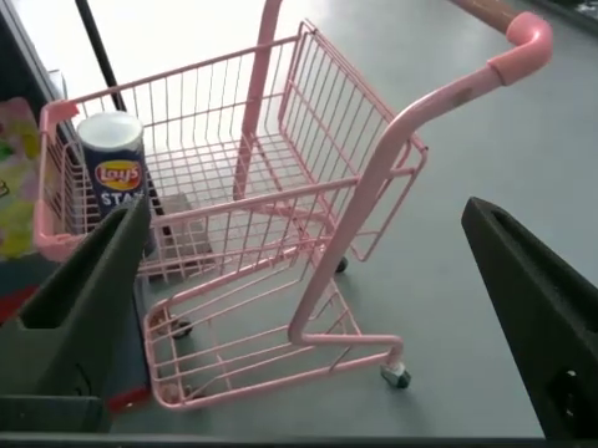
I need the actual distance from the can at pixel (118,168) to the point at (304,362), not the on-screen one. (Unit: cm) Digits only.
81
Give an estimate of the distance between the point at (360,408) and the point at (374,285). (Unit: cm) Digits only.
37
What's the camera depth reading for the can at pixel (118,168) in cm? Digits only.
44
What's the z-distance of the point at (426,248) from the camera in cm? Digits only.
137
